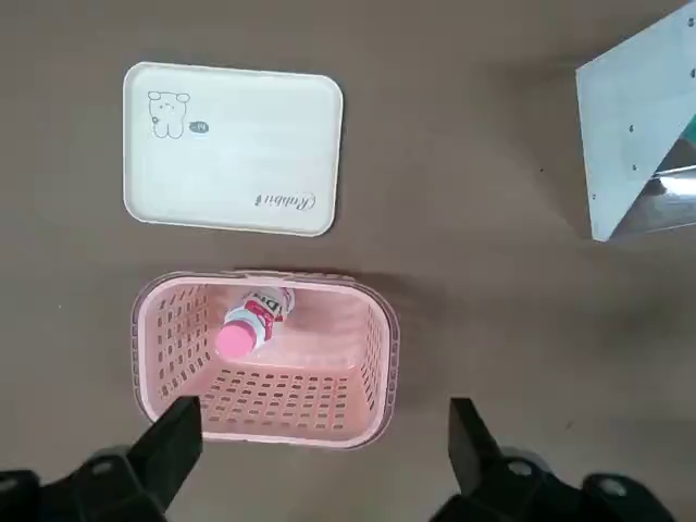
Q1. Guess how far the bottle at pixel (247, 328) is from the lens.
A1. 440 mm

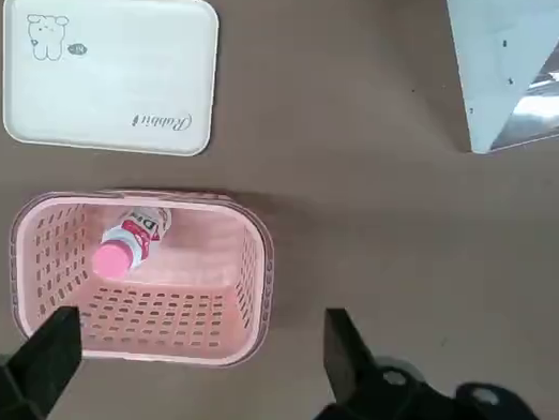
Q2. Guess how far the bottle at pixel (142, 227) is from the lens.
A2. 500 mm

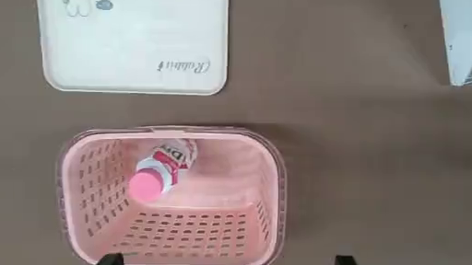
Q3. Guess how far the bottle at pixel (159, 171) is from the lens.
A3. 447 mm

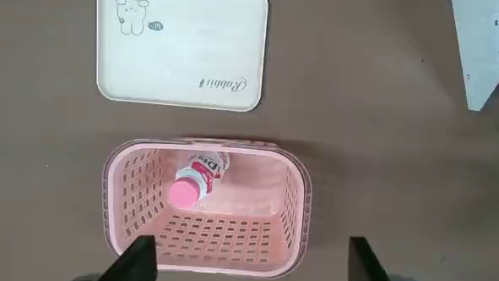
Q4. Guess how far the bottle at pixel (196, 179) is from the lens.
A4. 453 mm

